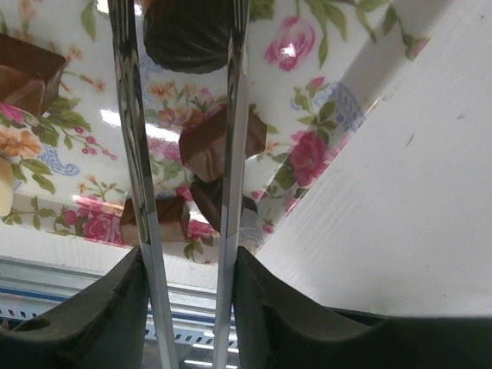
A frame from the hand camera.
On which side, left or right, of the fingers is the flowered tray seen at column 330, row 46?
right
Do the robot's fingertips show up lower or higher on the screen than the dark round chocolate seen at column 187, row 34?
Lower
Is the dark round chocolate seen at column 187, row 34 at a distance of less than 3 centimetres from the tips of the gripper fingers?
Nope
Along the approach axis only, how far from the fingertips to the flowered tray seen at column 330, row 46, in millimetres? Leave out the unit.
48
